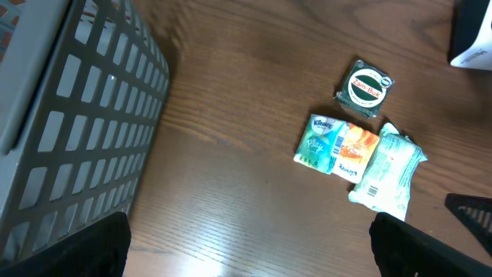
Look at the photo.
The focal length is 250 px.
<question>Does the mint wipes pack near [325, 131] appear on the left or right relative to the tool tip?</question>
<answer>right</answer>
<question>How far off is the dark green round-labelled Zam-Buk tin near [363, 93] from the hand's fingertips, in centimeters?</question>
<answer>32.8 centimeters</answer>
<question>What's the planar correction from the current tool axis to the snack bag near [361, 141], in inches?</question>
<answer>6.3 inches to the right, then 3.3 inches down</answer>
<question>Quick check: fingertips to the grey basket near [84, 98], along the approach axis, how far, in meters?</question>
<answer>0.106 meters</answer>
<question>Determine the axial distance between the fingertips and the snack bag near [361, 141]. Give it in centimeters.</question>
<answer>24.3 centimeters</answer>
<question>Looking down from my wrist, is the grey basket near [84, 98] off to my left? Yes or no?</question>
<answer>yes</answer>
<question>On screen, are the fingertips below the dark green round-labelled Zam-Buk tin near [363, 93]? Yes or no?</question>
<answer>yes</answer>
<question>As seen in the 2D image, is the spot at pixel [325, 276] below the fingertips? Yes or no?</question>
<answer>yes</answer>
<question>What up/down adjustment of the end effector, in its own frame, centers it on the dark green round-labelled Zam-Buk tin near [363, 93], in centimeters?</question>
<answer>2.7 centimeters down</answer>
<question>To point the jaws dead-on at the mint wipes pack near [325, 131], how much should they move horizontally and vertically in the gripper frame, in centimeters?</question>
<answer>10.6 centimeters to the right, then 7.0 centimeters down</answer>
